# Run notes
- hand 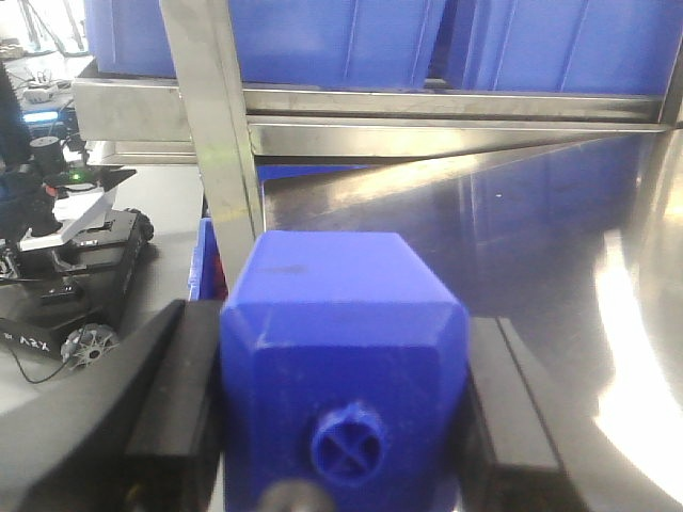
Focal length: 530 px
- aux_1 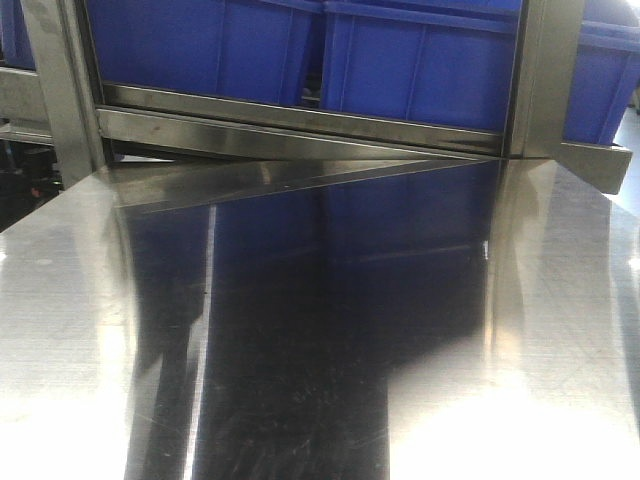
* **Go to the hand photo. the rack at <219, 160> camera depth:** 60 centimetres.
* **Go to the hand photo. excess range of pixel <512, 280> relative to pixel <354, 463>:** 37 centimetres.
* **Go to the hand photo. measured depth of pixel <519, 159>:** 65 centimetres.
